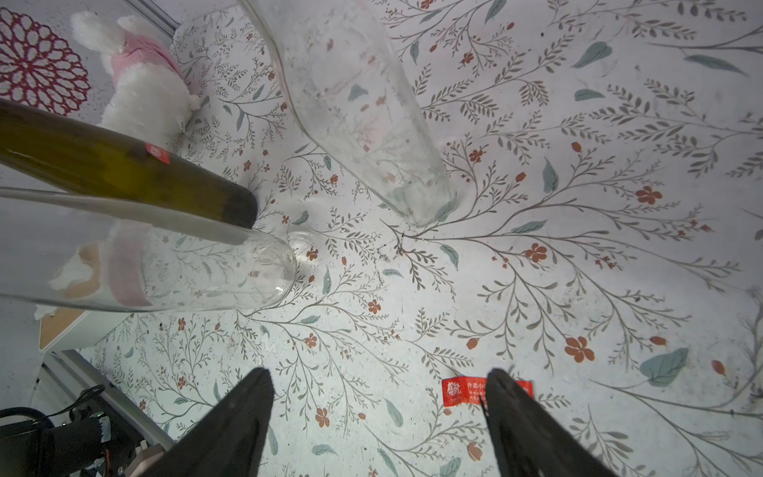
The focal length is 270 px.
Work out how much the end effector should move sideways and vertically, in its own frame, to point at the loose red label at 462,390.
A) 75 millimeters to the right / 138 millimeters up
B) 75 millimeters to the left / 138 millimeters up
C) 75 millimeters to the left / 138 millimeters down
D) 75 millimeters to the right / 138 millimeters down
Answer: D) 75 millimeters to the right / 138 millimeters down
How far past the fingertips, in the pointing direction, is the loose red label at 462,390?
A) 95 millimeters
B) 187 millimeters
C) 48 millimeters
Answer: A) 95 millimeters
